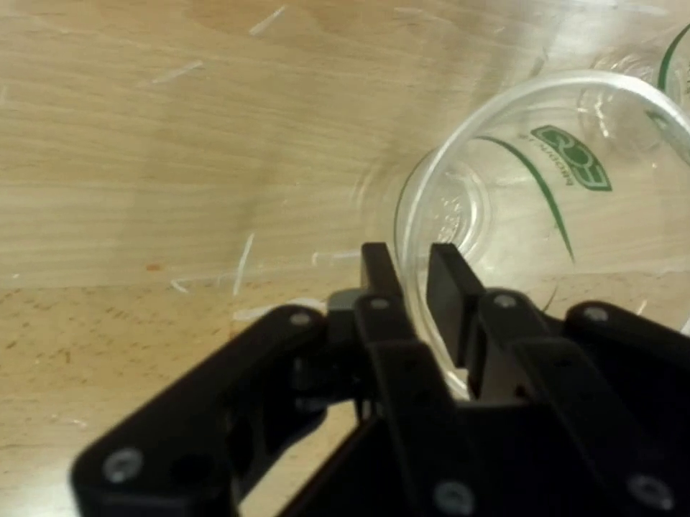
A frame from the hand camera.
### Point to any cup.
x=578, y=157

